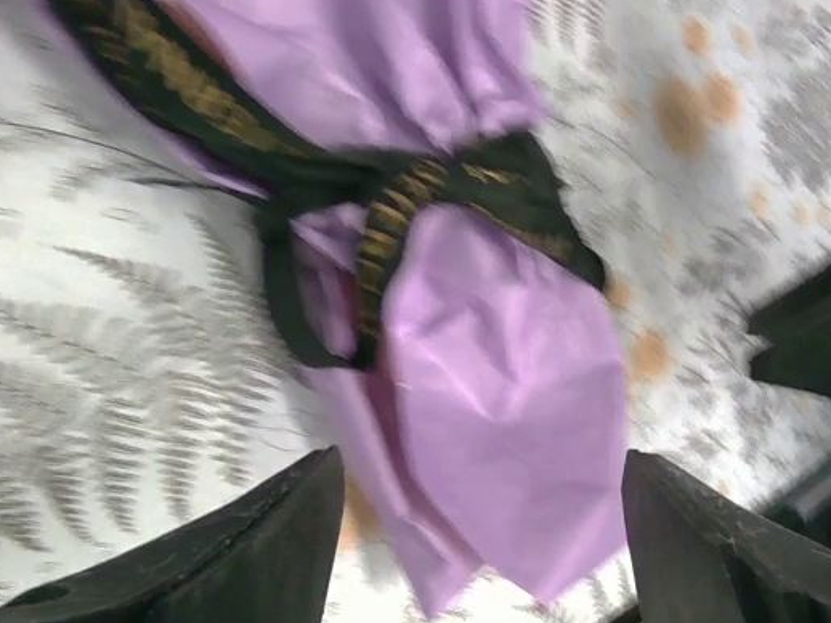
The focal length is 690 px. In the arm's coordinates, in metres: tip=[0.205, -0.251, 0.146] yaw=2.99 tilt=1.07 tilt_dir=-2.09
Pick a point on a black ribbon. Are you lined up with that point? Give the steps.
Black ribbon: at (496, 180)
Going straight down, the gripper lands at: (287, 457)
Gap right in the image ≈ 0.050 m
Gap up in the image ≈ 0.098 m
Image right, in the arm's axes = (cos(yaw), sin(yaw)) = (cos(2.99), sin(2.99)) = (-0.989, 0.151)
Image up, in the arm's axes = (-sin(yaw), cos(yaw)) = (-0.151, -0.989)
Move = gap right · image right + gap up · image up = 0.050 · (-0.989, 0.151) + 0.098 · (-0.151, -0.989) = (-0.064, -0.089) m
New position = tip + move = (0.205, -0.251) + (-0.064, -0.089) = (0.141, -0.340) m
Length of the move = √((-0.064)² + (-0.089)²) = 0.110 m
Lined up (within 0.02 m)? 0.110 ≥ 0.02, so no
